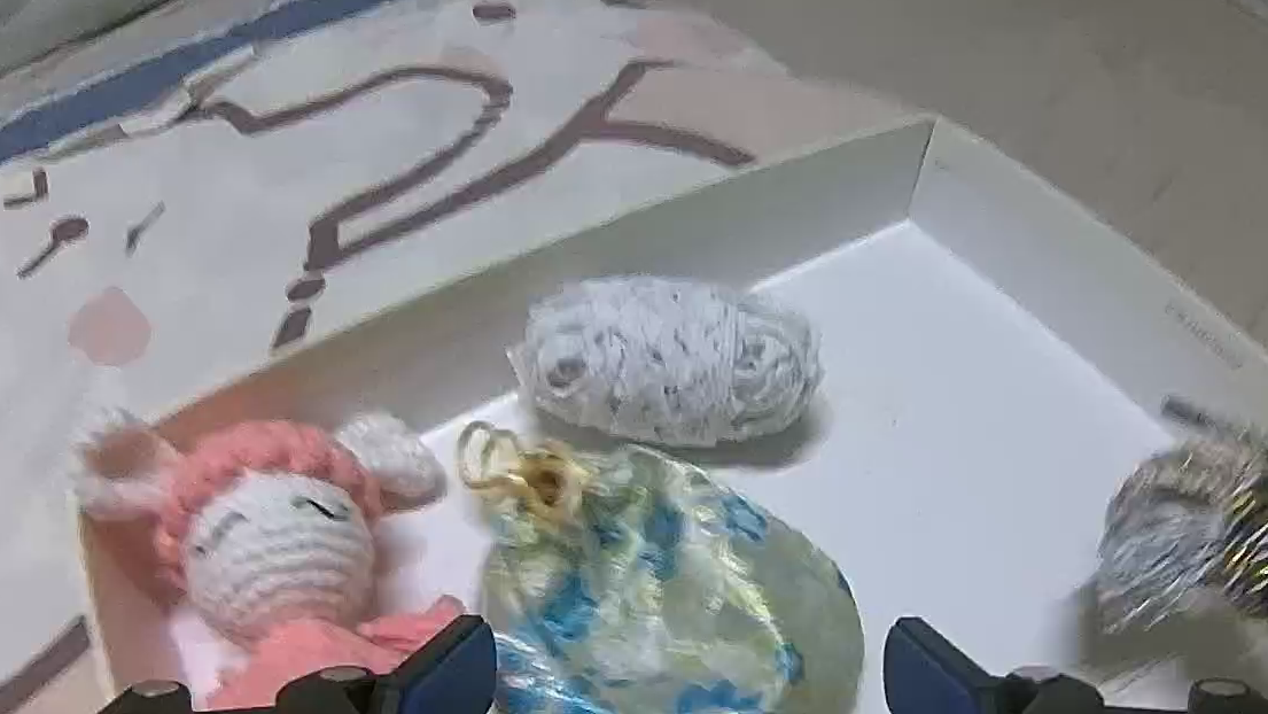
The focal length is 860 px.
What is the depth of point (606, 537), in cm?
19.7
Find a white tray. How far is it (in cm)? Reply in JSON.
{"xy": [1026, 285], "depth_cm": 30.8}
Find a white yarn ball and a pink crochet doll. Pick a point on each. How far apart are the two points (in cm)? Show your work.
White yarn ball: at (674, 361), depth ≈ 22.2 cm
Pink crochet doll: at (278, 550), depth ≈ 16.5 cm
Offset across the image ≈ 9.3 cm
Depth offset = 22.2 − 16.5 = 5.7 cm
Straight-line distance = √(offset across the image² + depth offset²) = √(9.3² + 5.7²) = 10.9 cm
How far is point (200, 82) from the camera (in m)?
0.352
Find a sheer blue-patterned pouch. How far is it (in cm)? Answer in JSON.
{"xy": [674, 657], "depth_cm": 18.0}
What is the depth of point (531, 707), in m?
0.165
